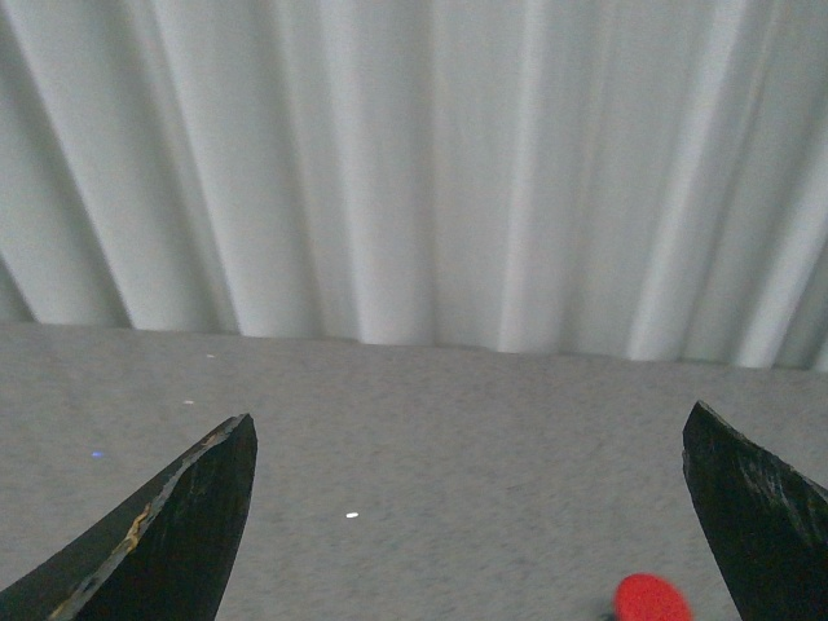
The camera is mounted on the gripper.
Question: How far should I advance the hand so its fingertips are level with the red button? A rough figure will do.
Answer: 8 centimeters

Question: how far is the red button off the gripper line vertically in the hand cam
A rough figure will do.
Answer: down 20 centimeters

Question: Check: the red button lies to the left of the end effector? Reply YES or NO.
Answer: NO

